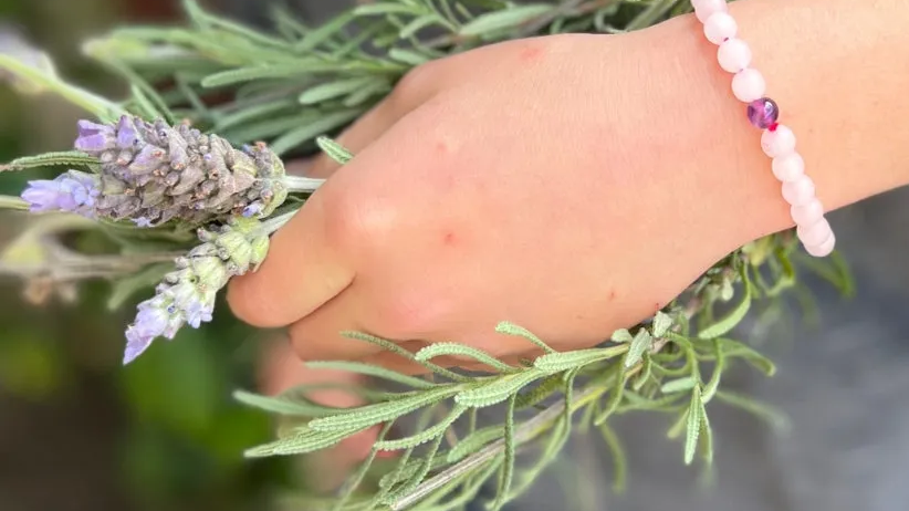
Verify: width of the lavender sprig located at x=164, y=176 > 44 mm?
No
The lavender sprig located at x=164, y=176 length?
48 mm
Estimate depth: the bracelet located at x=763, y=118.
364 mm
